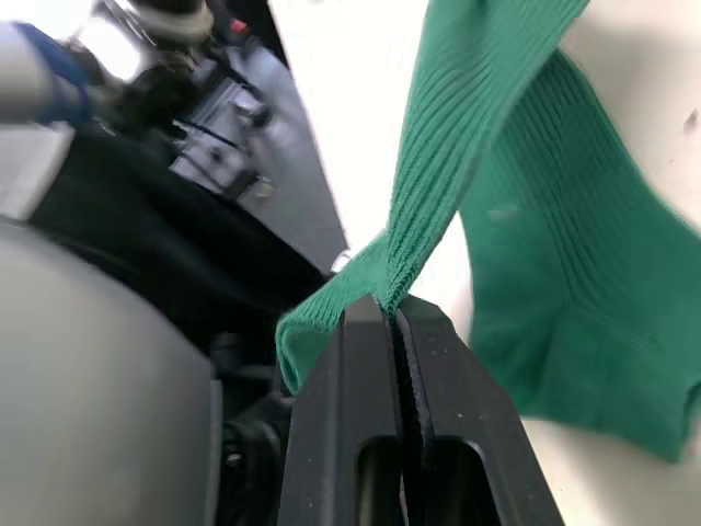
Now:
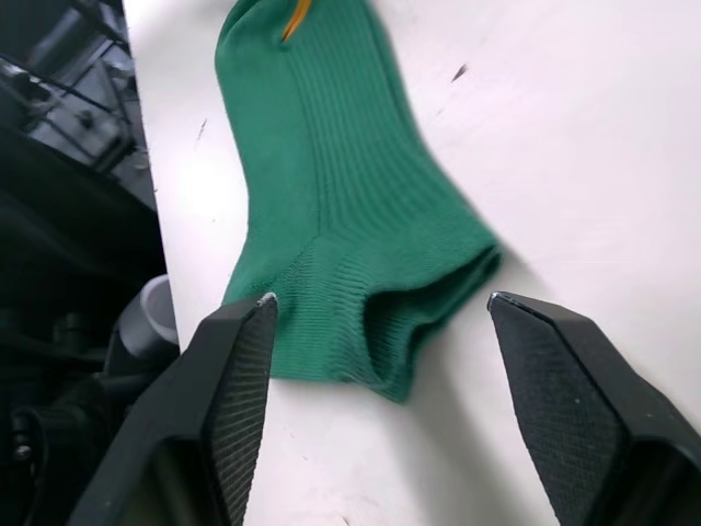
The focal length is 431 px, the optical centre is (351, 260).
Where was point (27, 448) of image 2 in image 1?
[239, 456]
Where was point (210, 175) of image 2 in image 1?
hidden
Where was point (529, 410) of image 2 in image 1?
on the gripper
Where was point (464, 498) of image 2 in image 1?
out of view
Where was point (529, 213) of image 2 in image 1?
out of view
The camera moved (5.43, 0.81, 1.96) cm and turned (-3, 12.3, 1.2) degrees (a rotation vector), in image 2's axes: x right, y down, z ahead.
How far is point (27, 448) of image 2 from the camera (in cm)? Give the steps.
Match in image 1: (239, 456)
Lens distortion: small
Corrected for the turn = (239, 456) rotated by (3, -12.3, -1.2) degrees = (141, 448)
Disparity in x = 141 - 27 = 114 px
Pixels from centre = 141 - 351 = -210 px
Depth = (focal length · move right - pixels from centre · move ahead) / disparity = (431 · 5.43 - (-210) · 1.96) / 114 = (2340.33 - (-411.6)) / 114 = 2751.93 / 114 = 24.1 cm
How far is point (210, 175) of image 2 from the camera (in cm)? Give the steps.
Match in image 1: hidden, so can't triangulate
Depth ≈ 23.5 cm
